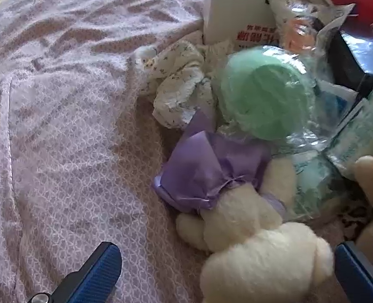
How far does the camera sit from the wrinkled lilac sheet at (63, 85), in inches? roughly 7.0 in
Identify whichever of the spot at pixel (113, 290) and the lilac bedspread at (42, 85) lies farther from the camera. the lilac bedspread at (42, 85)
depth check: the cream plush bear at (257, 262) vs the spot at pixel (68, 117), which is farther the spot at pixel (68, 117)
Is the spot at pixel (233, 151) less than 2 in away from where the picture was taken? nope
